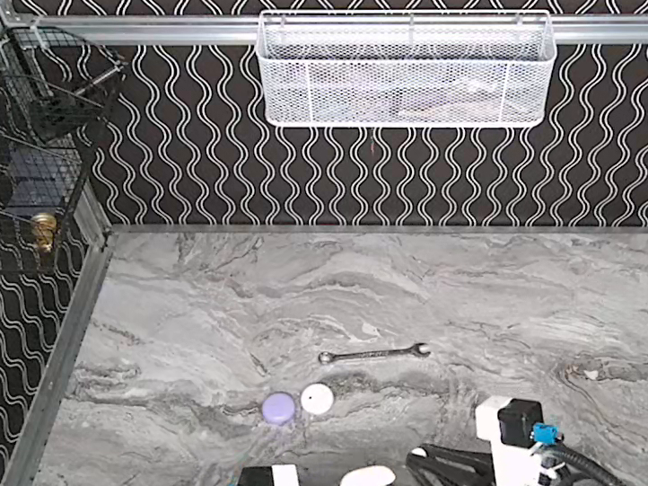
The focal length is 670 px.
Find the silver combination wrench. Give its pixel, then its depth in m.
(419, 349), 1.062 m
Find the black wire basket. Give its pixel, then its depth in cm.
(0, 186), 94.9 cm
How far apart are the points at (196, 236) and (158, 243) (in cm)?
6.8
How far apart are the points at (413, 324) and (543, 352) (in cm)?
21.2
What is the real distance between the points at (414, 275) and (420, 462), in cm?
59.3
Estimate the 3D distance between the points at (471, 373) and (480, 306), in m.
0.135
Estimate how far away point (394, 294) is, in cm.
113.6
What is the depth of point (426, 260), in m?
1.195
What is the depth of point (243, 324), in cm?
109.4
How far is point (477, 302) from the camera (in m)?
1.132
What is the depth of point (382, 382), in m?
1.028
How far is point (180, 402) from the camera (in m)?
1.010
